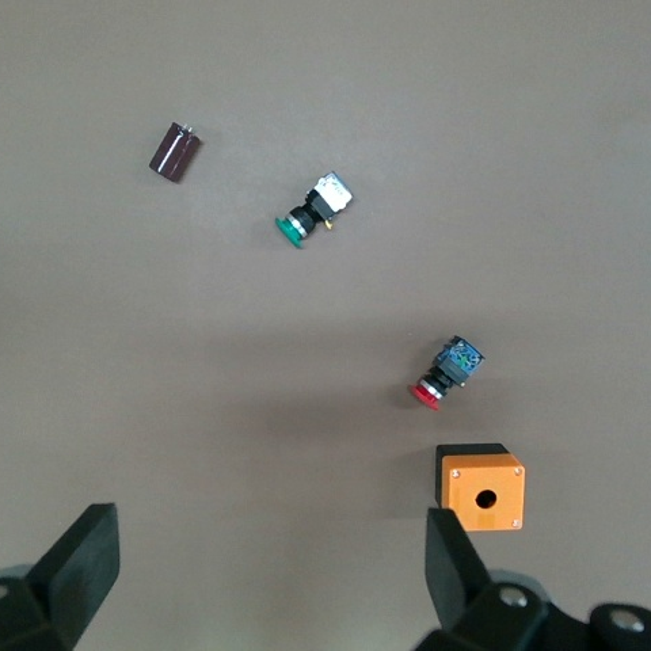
Query: In the direction the fingers point, how far is the orange box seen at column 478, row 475 ahead of the jaws? Roughly is fine.
Result: Something like 36 cm.
Query: quick check: the orange box left or right of the tool tip
Result: Right, judging by the image.
